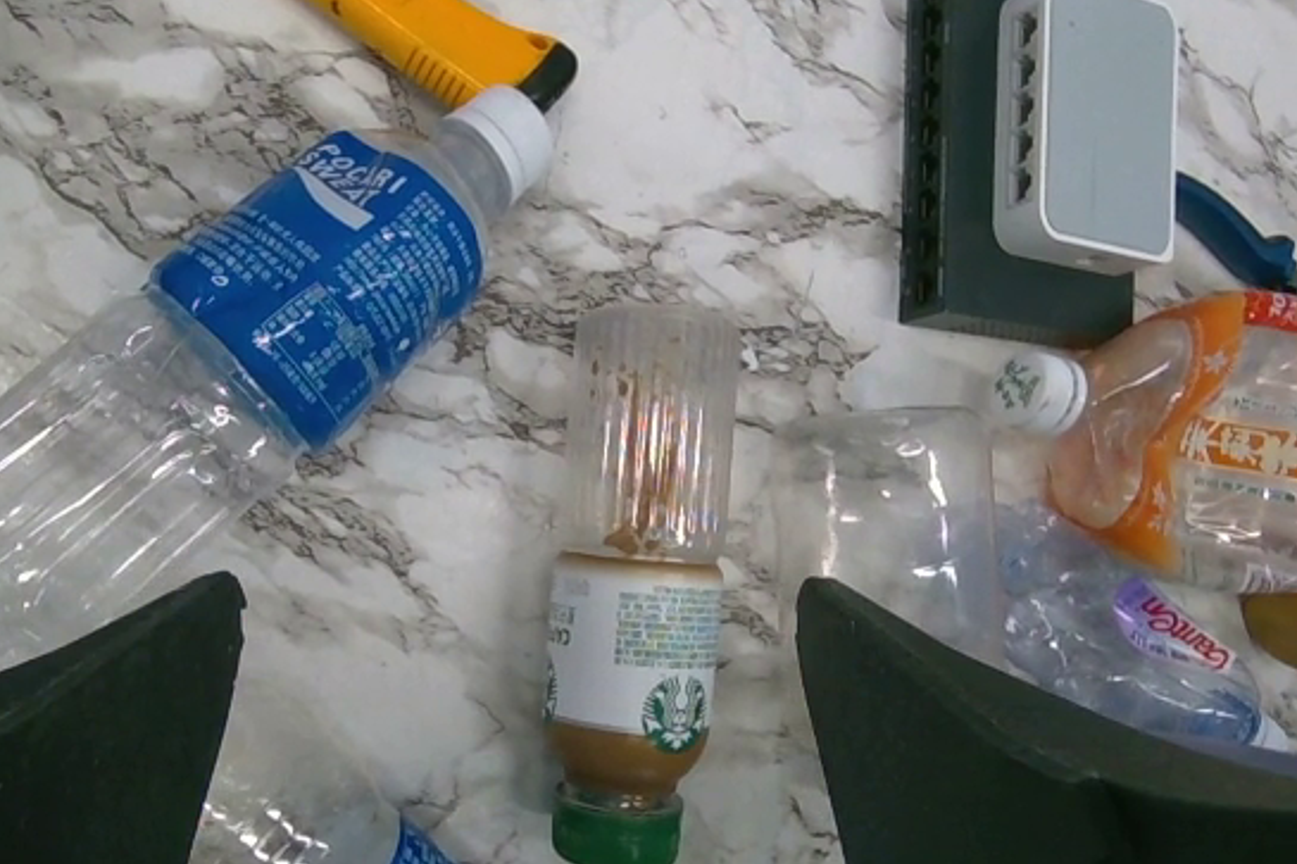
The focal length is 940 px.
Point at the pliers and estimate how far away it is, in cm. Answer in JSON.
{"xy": [1252, 255], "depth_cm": 42.1}
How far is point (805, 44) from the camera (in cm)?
35.7
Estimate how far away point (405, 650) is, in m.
0.30
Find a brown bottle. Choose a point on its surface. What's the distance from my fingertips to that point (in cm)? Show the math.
Where the fingertips would meet: at (517, 598), depth ≈ 14.9 cm
Brown bottle: at (634, 624), depth ≈ 27.1 cm
Forward = object depth - fingertip depth = 27.1 - 14.9 = 12.2 cm
Right of the fingertips ≈ 2.8 cm
Down from the fingertips ≈ 2.3 cm
Distance = √(forward² + right² + down²) = √(12.2² + 2.8² + 2.3²) = 12.7 cm
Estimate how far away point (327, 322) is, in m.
0.23
